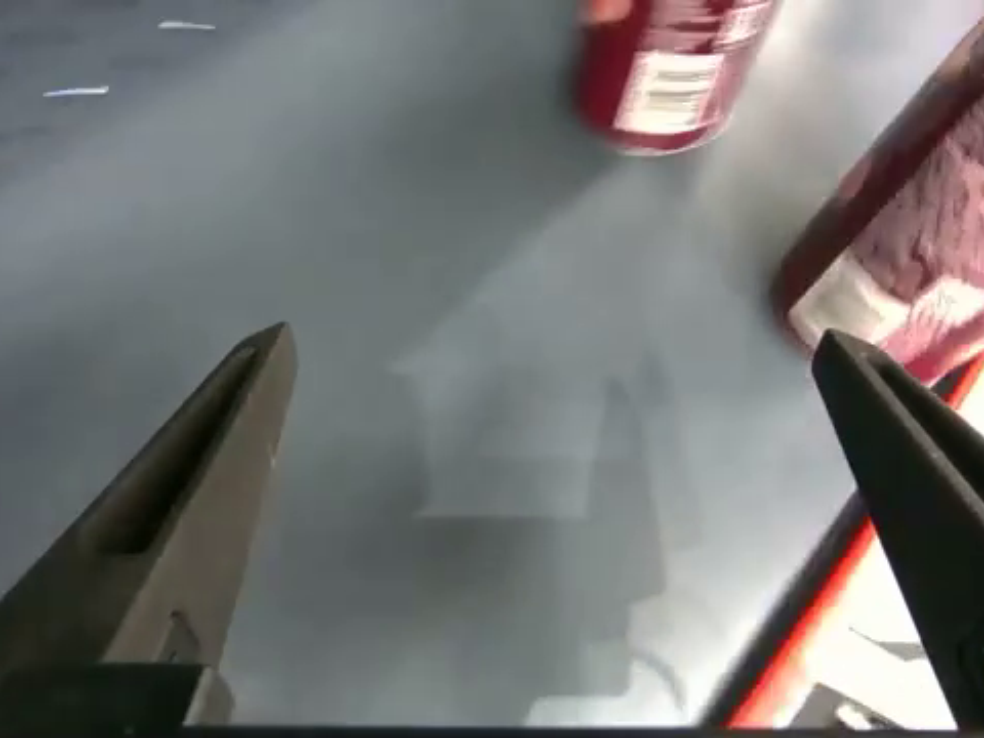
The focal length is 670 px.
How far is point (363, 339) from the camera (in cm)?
21.9
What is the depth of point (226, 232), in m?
0.234
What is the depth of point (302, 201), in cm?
24.0
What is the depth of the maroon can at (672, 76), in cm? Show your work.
Physical size ≈ 5.8 cm
Edges: (581, 76), (745, 76)
Apparent size = 745 - 581 = 164 px
Depth = focal length × physical size / apparent size = 670 × 5.8 / 164 = 23.7 cm
